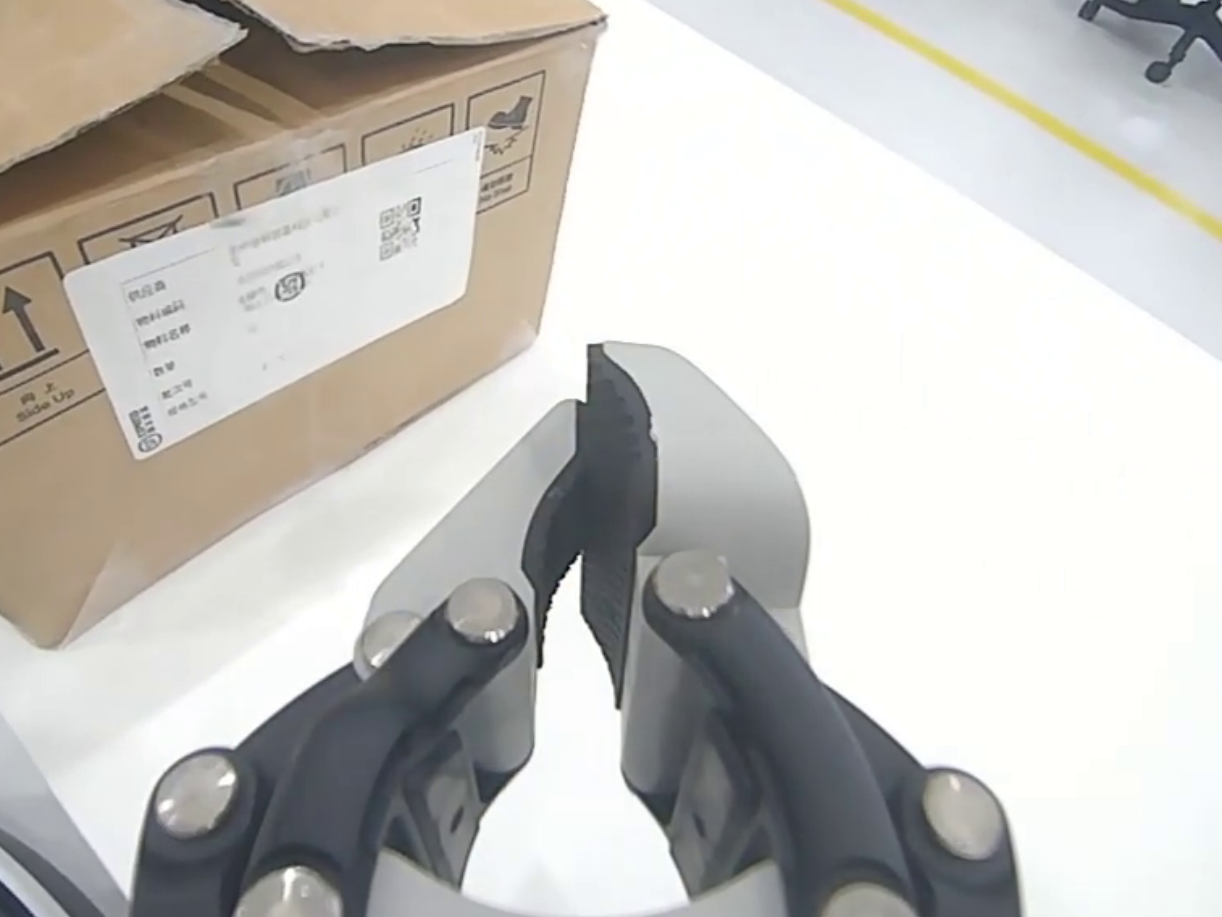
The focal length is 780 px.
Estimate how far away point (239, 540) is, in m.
0.298
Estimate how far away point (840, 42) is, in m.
2.029
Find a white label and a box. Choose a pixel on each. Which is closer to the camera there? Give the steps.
White label: pixel (197, 326), depth ≈ 21.7 cm
Box: pixel (97, 154), depth ≈ 17.9 cm
Comparison: 17.9 < 21.7
Closer to the camera: box
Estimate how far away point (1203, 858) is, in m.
0.294
